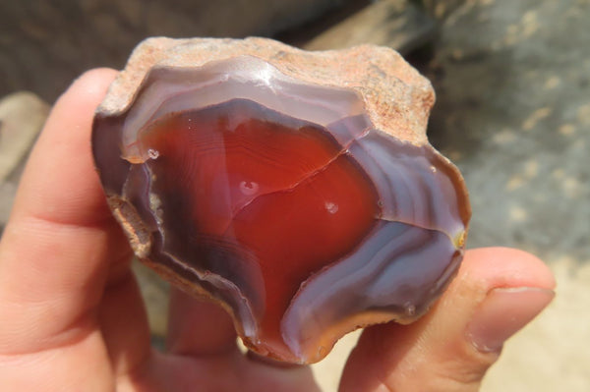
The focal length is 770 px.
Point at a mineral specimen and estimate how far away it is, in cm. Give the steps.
Pixel: (284, 186)
Endpoints: (104, 100), (455, 268)
Span in pixels = √((455 - 104)² + (268 - 100)²) = 389 px
Actual span ≈ 6.9 cm
Distance = focal length × actual span / span in pixels = 770 × 6.9 / 389 = 13.7 cm
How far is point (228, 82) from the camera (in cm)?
13.6
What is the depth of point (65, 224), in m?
0.164
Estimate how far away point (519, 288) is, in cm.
14.7
